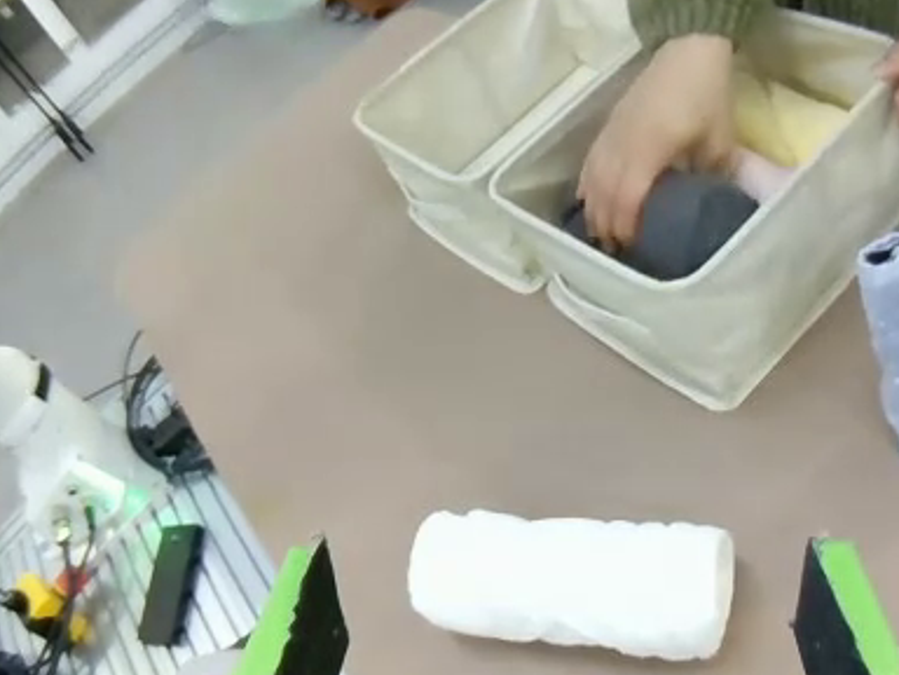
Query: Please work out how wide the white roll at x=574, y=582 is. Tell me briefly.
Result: To grasp the white roll at x=574, y=582, the gripper must open about 8.2 cm.
